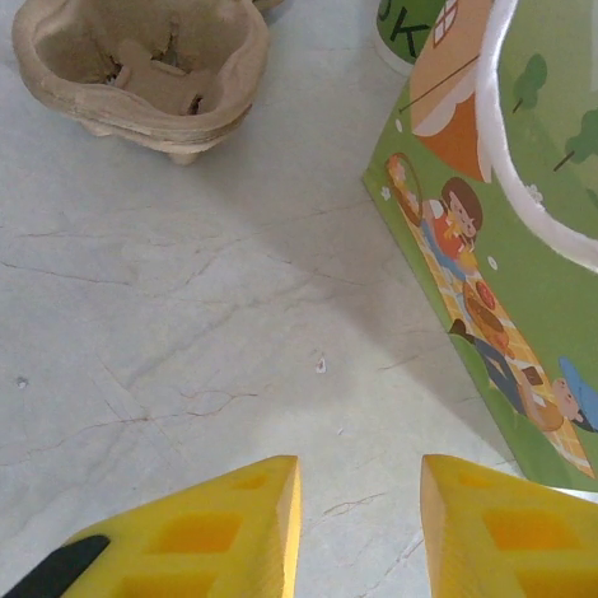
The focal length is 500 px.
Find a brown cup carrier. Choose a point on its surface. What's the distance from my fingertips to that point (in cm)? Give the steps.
Where the fingertips would meet: pixel (360, 483), depth ≈ 9.3 cm
Brown cup carrier: pixel (158, 69), depth ≈ 27.9 cm
Ahead = object depth − fingertip depth = 27.9 − 9.3 = 18.6 cm
Right of the fingertips ≈ -11.3 cm
Down from the fingertips ≈ -16.2 cm
Straight-line distance = √(ahead² + right² + down²) = √(18.6² + (-11.3)² + (-16.2)²) = 27.1 cm
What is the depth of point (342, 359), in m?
0.270
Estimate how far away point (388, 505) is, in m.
0.251
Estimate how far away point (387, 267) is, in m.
0.299
